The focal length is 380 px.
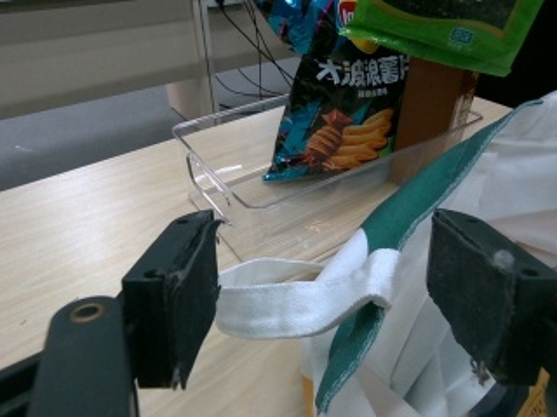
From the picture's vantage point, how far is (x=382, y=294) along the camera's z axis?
0.427 feet

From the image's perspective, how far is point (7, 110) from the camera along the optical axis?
129.4 cm

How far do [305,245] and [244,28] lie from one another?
146.8cm

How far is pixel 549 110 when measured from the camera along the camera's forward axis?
0.689 feet

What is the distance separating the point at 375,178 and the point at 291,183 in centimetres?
10.1

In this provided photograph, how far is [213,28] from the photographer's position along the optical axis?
152.1cm

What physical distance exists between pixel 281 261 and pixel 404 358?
102mm

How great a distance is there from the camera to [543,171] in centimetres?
24.3

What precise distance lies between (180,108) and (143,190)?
170.6 cm

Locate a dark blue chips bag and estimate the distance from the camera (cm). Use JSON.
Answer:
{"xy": [343, 105], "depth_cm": 33.7}

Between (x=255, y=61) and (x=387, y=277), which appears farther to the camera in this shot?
(x=255, y=61)

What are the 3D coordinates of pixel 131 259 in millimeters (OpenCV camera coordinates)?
(-124, 44, 325)

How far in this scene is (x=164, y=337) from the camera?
0.07 metres

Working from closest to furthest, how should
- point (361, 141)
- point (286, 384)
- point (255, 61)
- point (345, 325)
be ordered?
point (345, 325) < point (286, 384) < point (361, 141) < point (255, 61)

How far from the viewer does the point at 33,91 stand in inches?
51.46

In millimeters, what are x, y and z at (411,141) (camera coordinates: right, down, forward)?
(129, -65, 361)

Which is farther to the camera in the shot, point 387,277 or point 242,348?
point 242,348

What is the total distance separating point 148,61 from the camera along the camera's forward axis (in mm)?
1469

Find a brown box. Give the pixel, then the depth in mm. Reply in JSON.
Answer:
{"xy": [434, 99], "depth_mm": 328}
